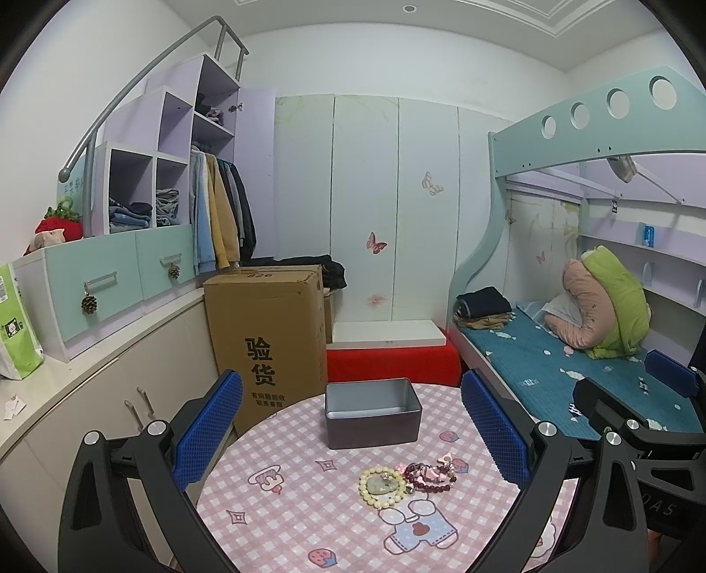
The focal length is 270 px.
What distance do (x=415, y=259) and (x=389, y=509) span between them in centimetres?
155.3

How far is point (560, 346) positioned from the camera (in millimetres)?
1204

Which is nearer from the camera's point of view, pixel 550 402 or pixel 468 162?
pixel 550 402

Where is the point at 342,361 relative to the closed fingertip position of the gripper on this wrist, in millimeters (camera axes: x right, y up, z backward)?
(-64, -321, -1313)

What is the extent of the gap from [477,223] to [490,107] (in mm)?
891

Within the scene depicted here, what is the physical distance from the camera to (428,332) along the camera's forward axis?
158.5 centimetres

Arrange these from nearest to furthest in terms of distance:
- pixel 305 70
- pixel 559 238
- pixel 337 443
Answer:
pixel 337 443 < pixel 305 70 < pixel 559 238

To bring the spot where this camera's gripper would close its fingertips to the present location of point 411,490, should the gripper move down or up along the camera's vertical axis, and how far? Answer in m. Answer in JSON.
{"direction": "down", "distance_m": 0.229}

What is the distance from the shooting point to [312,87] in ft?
4.51

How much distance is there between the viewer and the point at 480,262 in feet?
5.48

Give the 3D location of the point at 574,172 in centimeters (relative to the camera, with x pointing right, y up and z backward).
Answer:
(167.9, 93.6, -141.1)

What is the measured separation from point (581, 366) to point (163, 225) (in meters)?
2.01

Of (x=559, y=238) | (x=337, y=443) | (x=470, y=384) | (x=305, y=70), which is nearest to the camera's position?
(x=470, y=384)

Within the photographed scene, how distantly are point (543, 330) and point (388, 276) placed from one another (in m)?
1.09

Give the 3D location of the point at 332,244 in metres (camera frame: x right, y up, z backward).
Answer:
(-0.131, 0.313, -1.662)

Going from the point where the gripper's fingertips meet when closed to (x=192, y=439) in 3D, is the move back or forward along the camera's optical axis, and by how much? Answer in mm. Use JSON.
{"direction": "back", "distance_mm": 66}

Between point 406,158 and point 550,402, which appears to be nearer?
point 550,402

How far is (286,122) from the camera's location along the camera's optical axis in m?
1.44

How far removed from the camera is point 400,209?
160.9 centimetres

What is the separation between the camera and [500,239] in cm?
164.3

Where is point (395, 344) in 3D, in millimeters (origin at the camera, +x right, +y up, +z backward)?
(229, -276, -1500)

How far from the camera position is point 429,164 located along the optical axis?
1.53 metres

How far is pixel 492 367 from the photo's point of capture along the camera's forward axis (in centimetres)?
114.4

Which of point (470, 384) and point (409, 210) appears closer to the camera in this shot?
point (470, 384)

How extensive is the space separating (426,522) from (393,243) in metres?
1.56

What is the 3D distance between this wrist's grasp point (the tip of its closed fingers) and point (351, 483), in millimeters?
291

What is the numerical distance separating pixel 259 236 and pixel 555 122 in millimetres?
1724
